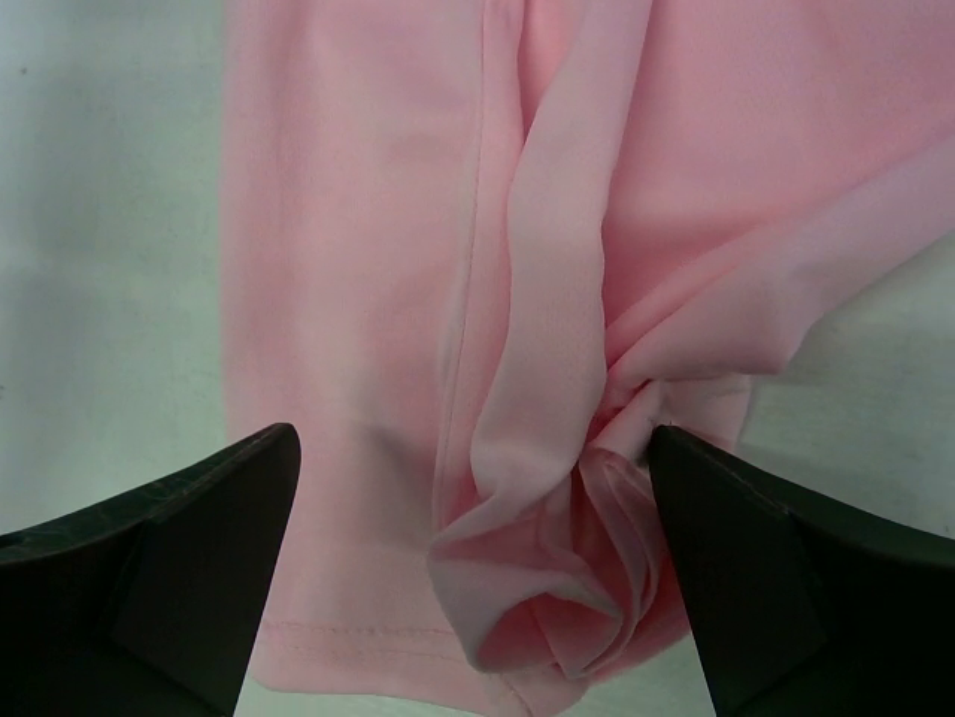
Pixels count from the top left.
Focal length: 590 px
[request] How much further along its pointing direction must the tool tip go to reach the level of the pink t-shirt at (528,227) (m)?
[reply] 0.043 meters.
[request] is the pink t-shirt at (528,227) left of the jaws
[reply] No.
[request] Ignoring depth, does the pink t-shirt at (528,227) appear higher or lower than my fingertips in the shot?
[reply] Higher.
